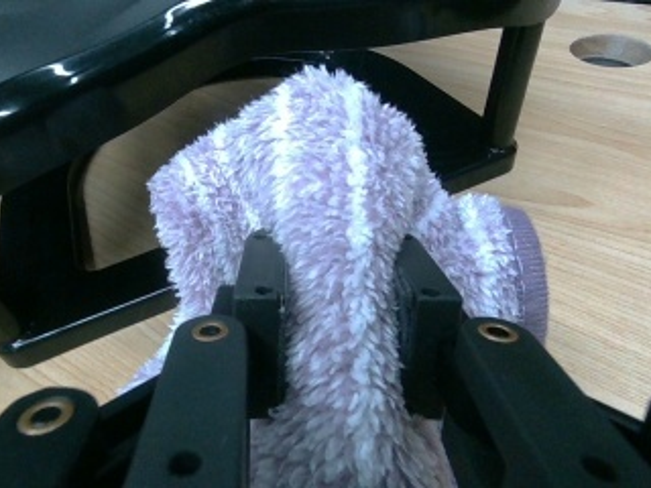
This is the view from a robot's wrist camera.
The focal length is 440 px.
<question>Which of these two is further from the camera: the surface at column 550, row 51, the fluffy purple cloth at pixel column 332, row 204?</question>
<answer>The surface at column 550, row 51</answer>
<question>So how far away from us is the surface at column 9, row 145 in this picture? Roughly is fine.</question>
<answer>5 in</answer>
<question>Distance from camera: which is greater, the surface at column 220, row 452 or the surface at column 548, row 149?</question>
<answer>The surface at column 548, row 149</answer>
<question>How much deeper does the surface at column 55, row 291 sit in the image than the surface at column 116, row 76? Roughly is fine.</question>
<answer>3 in</answer>
